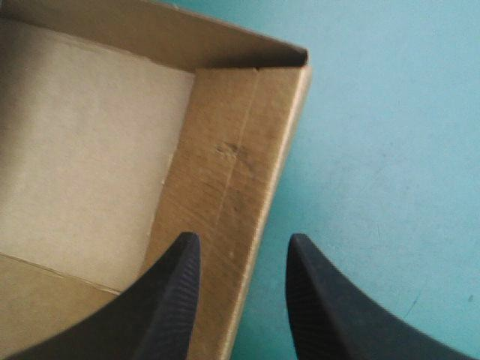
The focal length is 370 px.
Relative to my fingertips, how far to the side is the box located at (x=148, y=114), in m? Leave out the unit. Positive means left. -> +0.066
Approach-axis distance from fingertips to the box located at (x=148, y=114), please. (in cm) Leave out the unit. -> 15.4
